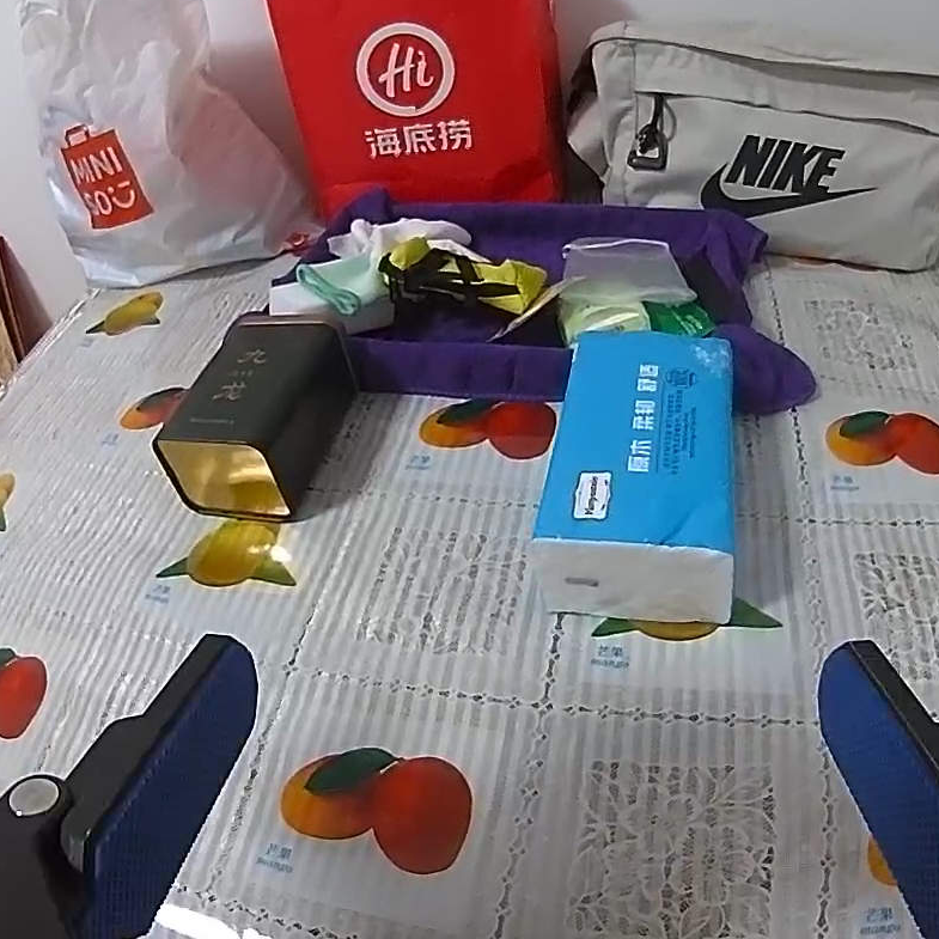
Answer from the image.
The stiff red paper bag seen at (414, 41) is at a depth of 54.4 centimetres.
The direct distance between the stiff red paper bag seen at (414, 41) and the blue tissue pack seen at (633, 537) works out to 46.4 centimetres.
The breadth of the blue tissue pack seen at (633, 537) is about 8.5 centimetres.
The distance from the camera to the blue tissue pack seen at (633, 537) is 30.8 centimetres.
